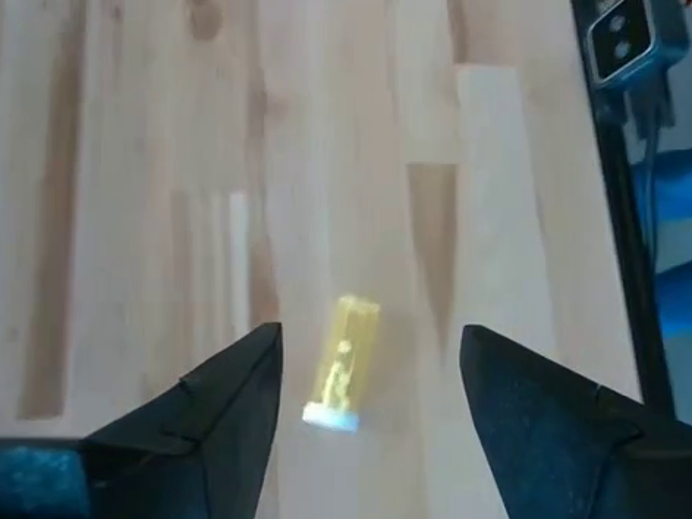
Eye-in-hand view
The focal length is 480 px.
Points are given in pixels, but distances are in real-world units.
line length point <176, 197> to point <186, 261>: 3.6cm.
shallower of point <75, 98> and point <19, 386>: Point <19, 386>.
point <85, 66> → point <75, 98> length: 2.0cm.
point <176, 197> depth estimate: 25.2cm.
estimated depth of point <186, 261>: 24.6cm.
